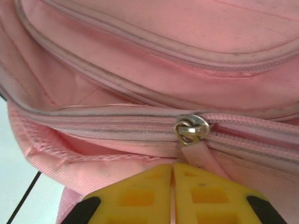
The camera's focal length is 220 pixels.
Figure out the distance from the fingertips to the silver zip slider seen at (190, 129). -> Estimated at 2.3 centimeters.
